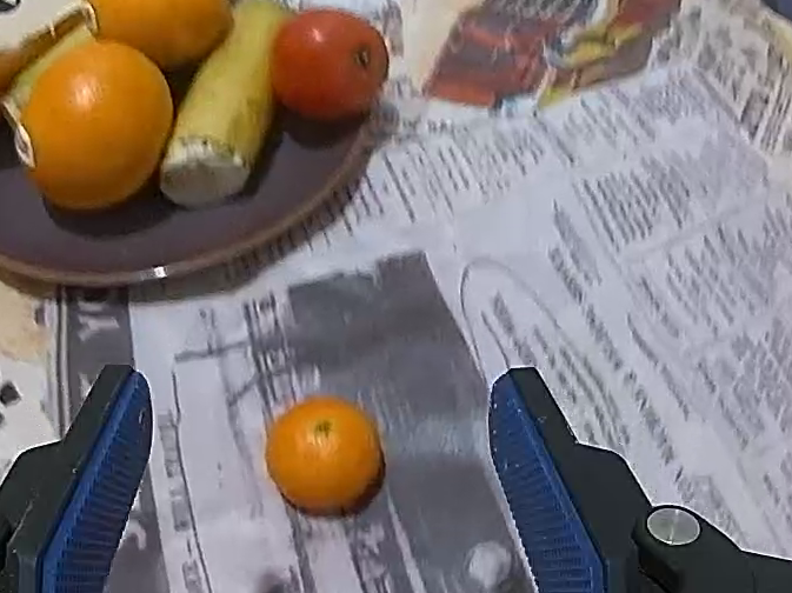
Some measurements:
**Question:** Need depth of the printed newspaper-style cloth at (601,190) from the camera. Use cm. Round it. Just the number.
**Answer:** 28

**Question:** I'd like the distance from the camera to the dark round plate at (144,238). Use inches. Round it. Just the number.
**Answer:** 11

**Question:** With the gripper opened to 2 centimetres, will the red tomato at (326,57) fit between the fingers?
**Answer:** No

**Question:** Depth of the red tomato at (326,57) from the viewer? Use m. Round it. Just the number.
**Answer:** 0.28

